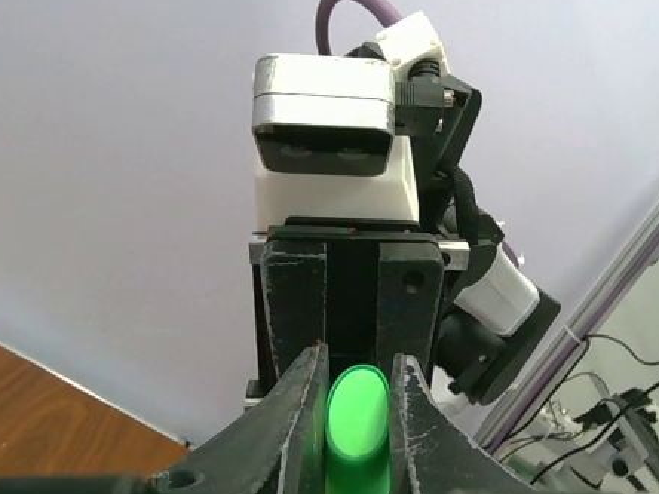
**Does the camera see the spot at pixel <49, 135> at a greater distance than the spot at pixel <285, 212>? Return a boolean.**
true

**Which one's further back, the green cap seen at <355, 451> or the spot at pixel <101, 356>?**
the spot at pixel <101, 356>

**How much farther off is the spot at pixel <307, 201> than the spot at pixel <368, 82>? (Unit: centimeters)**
3.9 cm

